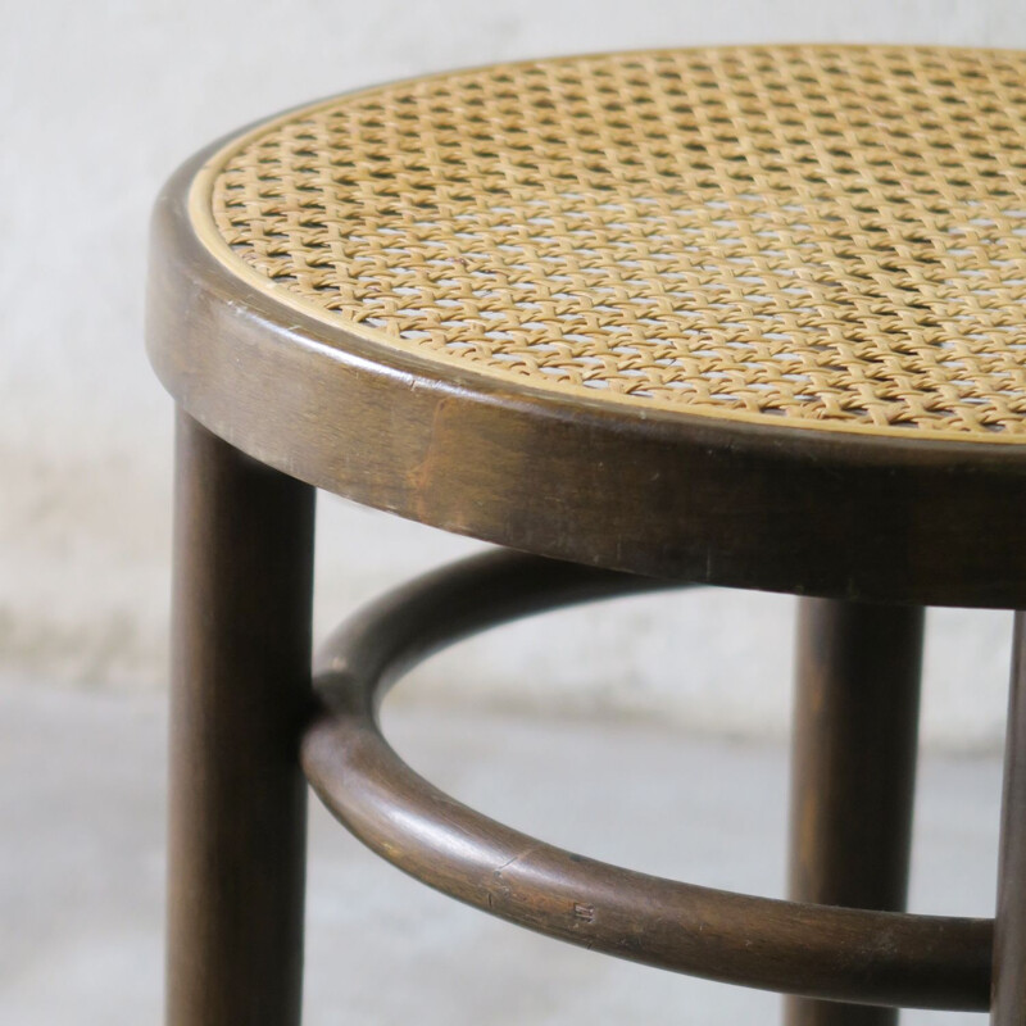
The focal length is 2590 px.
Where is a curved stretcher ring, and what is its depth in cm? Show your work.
Position in the image: (580, 880)
Edge pixels: (318, 664), (985, 1008)
Size in pixels = sqrt((985 - 318)^2 + (1008 - 664)^2) = 750 px
Physical size ≈ 19.5 cm
Depth = focal length * physical size / size in pixels = 2590 * 19.5 / 750 = 67.3 cm
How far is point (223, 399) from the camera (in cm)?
66.2
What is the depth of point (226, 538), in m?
0.730
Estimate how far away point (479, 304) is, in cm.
66.7
